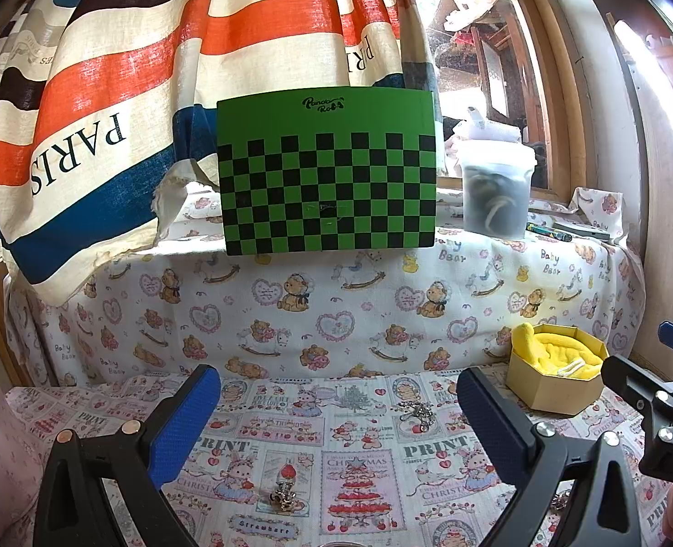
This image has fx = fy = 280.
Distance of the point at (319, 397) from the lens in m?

The distance from the camera to the point at (319, 397) is 0.247 m.

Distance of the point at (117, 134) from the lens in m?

The distance from the camera to the point at (117, 134) is 0.195 m.

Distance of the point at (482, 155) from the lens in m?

The distance from the camera to the point at (482, 155) is 0.243 m.

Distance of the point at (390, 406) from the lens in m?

The distance from the camera to the point at (390, 406) is 0.233 m.

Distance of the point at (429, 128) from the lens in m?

The distance from the camera to the point at (429, 128) is 0.191 m.

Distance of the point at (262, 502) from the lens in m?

The distance from the camera to the point at (262, 502) is 0.135 m.

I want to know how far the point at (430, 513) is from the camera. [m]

From where the picture was taken, the point at (430, 513) is about 0.123 m away.

